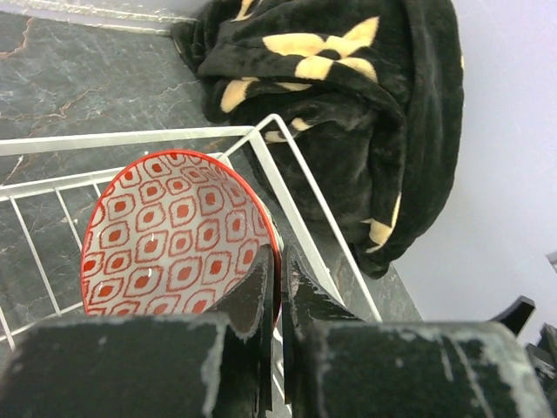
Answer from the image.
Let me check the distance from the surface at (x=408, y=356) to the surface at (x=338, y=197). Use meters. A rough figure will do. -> 0.37m.
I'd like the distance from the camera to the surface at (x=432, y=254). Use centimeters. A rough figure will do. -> 61cm.
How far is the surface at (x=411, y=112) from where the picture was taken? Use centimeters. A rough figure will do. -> 37cm.
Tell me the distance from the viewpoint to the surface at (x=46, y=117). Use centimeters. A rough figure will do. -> 30cm.
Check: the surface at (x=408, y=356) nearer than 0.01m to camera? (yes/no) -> No.
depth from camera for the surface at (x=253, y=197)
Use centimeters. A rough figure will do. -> 15cm.
